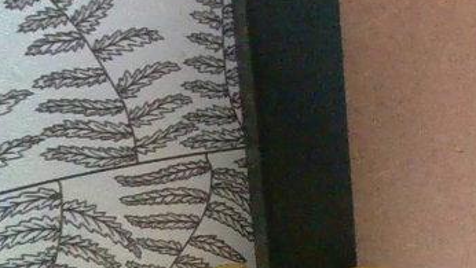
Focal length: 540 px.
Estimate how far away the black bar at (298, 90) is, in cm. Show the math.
Physical size ≈ 1.6 cm
Opposite edges: (244, 94), (343, 87)
Apparent size = √((343 - 244)² + (94 - 87)²) = 99 px
Depth = focal length · physical size / apparent size = 540 · 1.6 / 99 = 8.7 cm
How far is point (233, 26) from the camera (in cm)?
9.7
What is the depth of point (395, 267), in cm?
10.9
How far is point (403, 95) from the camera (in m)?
0.104
